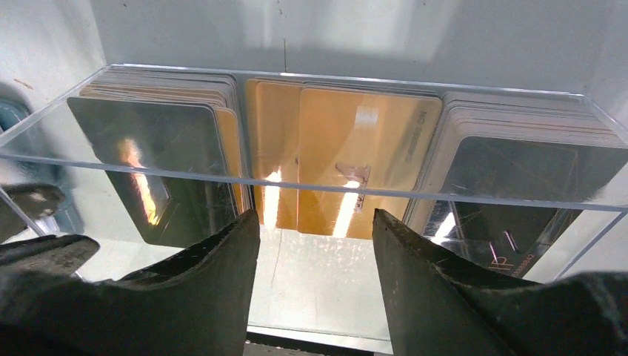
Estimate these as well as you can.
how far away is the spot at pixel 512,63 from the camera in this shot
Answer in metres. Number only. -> 0.116
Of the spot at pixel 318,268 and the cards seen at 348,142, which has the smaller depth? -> cards seen at 348,142
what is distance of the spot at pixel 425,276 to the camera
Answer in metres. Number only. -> 0.077
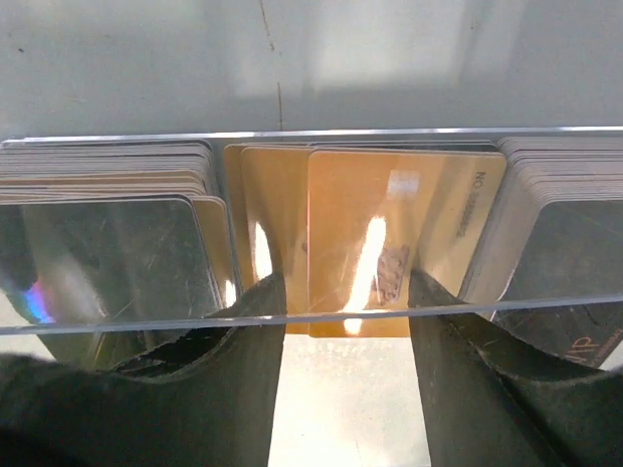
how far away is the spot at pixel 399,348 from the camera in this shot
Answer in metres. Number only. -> 0.201
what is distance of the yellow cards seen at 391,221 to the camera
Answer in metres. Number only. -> 0.131
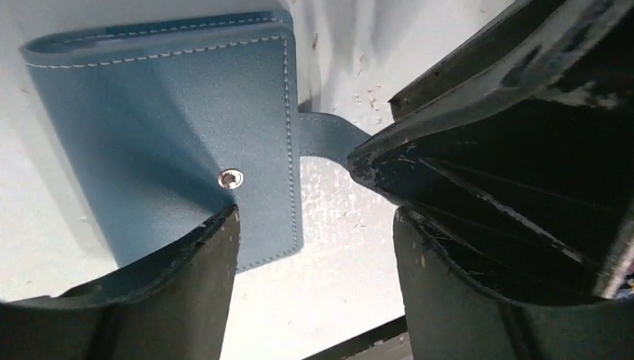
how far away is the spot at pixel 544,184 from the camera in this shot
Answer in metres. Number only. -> 0.092
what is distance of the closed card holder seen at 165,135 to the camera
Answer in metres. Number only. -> 0.128
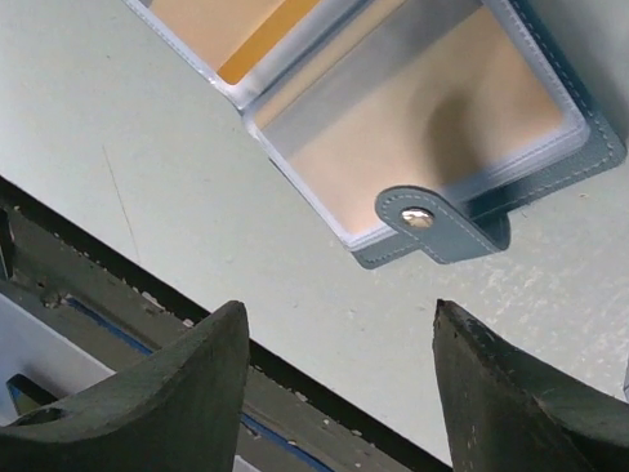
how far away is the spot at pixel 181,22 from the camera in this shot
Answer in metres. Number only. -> 0.176
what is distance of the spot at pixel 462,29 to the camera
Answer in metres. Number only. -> 0.135
